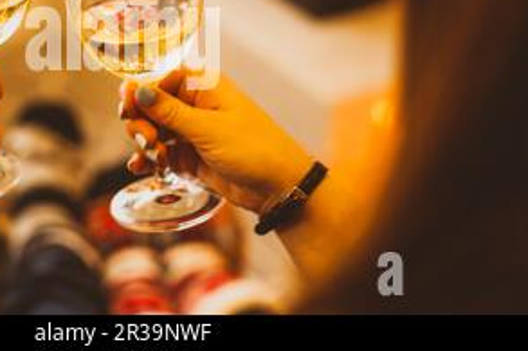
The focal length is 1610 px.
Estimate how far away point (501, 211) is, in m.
0.77
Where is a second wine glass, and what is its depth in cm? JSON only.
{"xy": [137, 17], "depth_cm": 90.8}
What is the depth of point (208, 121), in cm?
96.3
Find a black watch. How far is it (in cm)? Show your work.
Pixel: (291, 202)
Edges: (256, 233), (327, 168)
Apparent size = sqrt((327 - 256)**2 + (233 - 168)**2) = 96 px
True size ~ 5.7 cm
Distance from the camera = focal length * true size / apparent size = 1610 * 5.7 / 96 = 95.6 cm
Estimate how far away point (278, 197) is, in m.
0.96
